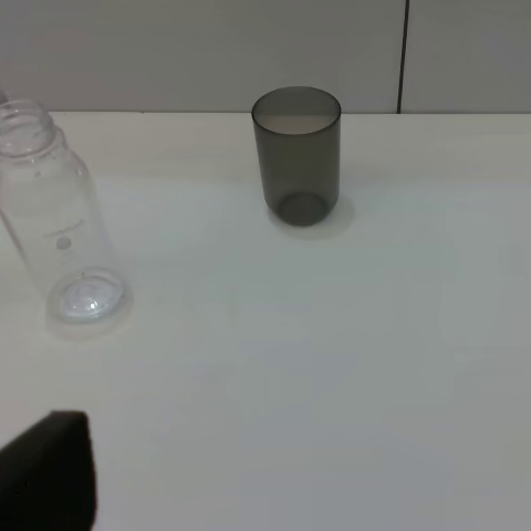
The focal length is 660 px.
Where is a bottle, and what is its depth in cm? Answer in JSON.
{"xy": [55, 227], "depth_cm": 43.4}
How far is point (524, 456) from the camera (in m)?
0.390
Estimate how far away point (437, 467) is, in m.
0.390
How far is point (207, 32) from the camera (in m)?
0.610
